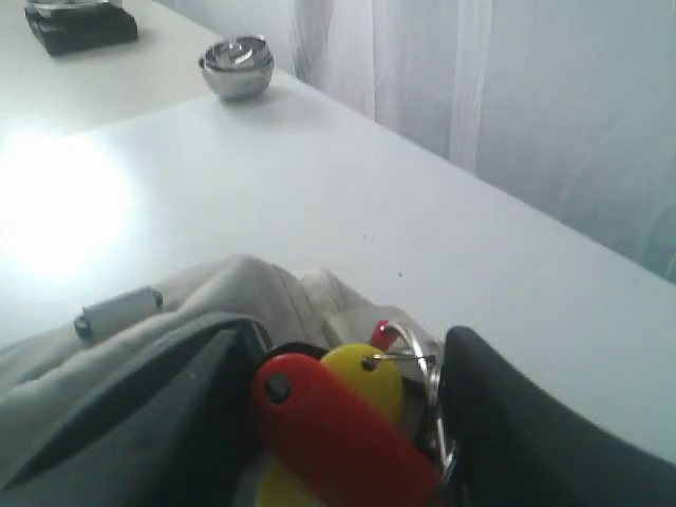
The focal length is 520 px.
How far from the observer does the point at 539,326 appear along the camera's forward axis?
54.3 centimetres

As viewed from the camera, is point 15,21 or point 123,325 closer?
point 123,325

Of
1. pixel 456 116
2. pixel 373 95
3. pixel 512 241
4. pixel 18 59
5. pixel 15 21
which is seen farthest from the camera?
pixel 15 21

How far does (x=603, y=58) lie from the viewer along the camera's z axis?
636 millimetres

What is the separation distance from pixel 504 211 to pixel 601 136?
5.98 inches

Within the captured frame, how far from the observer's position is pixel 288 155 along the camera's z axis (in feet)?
2.75

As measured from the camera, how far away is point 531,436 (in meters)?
0.07

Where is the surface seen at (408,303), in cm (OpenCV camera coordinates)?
(7.8, 7.9, 57.3)

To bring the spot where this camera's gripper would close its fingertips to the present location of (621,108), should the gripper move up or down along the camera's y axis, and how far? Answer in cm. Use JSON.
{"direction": "up", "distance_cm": 18.4}

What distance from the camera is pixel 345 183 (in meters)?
0.77

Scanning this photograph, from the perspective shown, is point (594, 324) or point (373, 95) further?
point (373, 95)

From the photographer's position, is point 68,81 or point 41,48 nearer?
point 68,81

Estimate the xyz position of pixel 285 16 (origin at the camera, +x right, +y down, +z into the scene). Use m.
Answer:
(-0.115, -0.483, 1.173)

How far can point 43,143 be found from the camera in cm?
89.1

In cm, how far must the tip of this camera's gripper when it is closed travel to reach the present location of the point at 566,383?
43.8

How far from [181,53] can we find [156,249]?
0.74 m

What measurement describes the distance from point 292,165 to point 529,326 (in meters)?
0.43

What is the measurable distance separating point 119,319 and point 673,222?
0.64m

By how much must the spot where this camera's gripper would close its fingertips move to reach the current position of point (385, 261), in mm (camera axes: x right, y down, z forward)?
(56, 2, 509)

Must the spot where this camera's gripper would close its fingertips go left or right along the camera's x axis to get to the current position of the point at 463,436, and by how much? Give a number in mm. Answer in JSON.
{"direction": "right", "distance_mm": 23}

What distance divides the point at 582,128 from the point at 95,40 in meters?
1.12

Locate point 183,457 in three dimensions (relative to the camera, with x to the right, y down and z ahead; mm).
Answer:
(-22, 32, 74)

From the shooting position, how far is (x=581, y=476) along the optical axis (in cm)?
6.3

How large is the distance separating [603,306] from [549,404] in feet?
1.78

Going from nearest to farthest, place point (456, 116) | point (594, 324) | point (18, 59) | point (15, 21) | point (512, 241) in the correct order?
point (594, 324), point (512, 241), point (456, 116), point (18, 59), point (15, 21)

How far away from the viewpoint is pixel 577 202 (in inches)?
29.19

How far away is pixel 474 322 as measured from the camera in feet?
1.80
